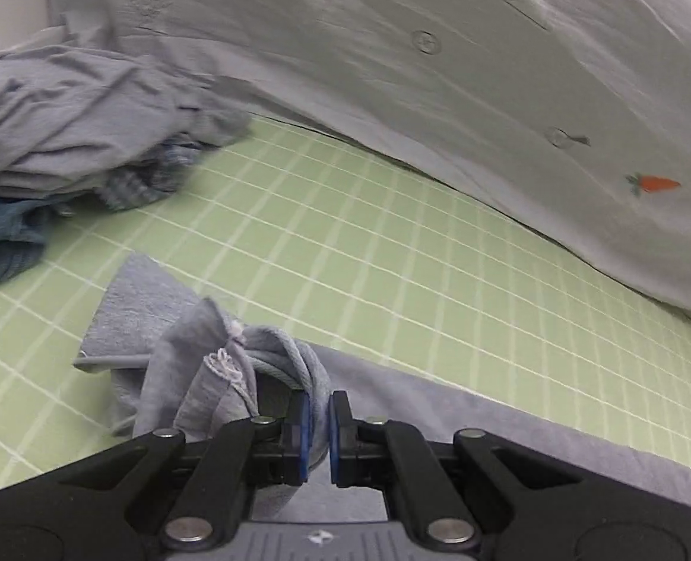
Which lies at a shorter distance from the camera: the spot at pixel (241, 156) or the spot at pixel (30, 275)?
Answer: the spot at pixel (30, 275)
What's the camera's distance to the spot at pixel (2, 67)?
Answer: 22.4 centimetres
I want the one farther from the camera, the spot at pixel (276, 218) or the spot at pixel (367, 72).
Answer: the spot at pixel (367, 72)
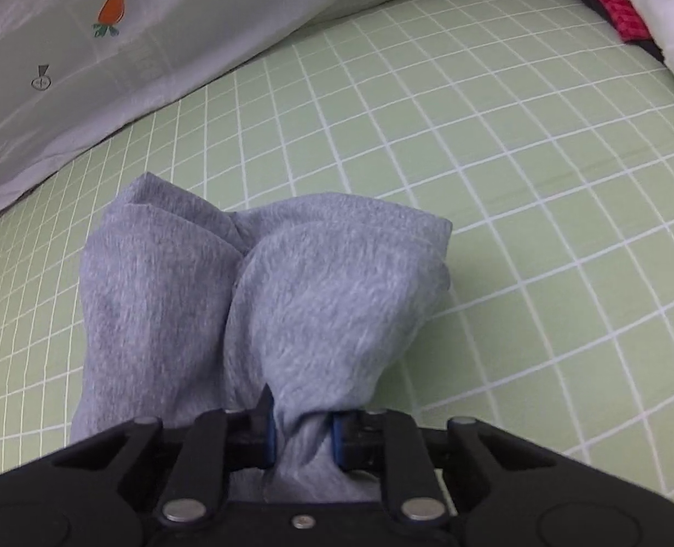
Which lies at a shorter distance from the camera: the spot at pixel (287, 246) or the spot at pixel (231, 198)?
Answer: the spot at pixel (287, 246)
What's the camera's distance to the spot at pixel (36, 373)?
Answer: 29.4 centimetres
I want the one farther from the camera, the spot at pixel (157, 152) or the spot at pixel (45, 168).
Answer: the spot at pixel (45, 168)
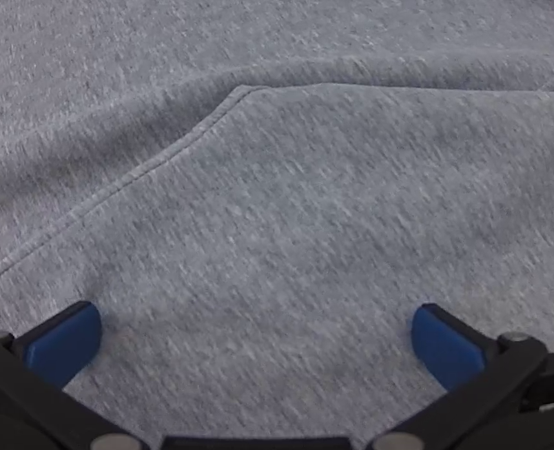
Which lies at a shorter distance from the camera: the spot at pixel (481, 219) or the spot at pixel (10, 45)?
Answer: the spot at pixel (481, 219)
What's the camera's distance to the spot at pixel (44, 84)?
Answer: 18.6 centimetres
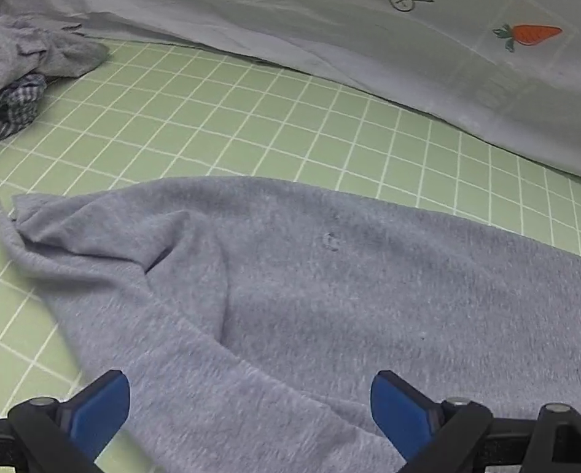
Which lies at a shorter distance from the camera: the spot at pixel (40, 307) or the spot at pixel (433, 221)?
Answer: the spot at pixel (40, 307)
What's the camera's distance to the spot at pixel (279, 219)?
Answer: 37.8 centimetres
